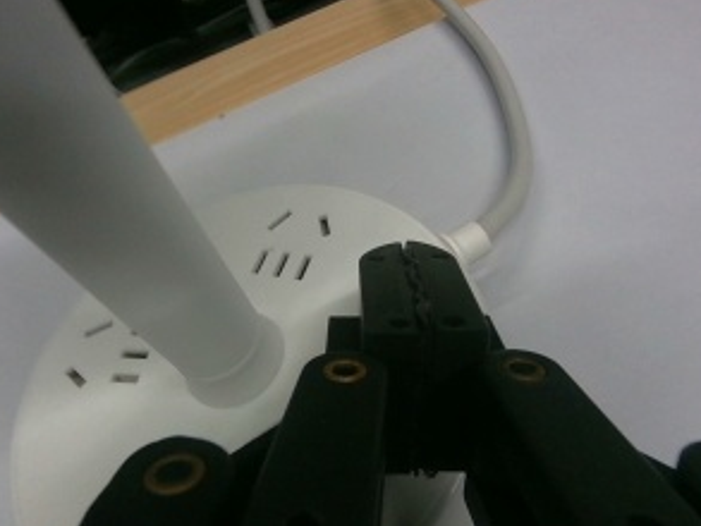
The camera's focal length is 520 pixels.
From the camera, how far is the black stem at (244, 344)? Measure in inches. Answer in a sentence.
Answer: I don't see a black stem.
